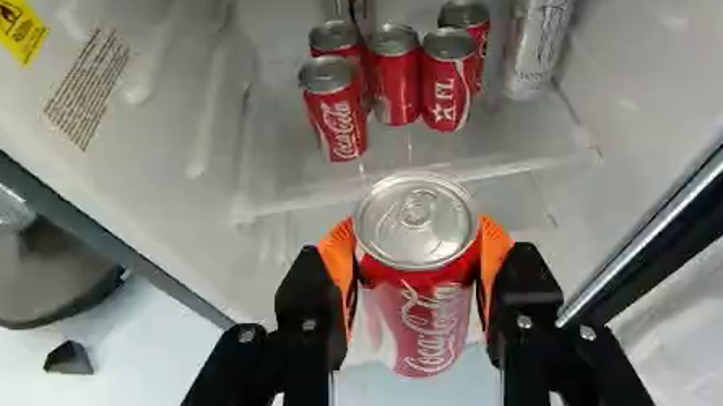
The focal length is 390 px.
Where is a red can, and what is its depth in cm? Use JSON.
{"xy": [330, 96], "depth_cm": 35.2}
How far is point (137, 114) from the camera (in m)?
0.259
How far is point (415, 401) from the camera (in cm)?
61.9
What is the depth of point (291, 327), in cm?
12.3
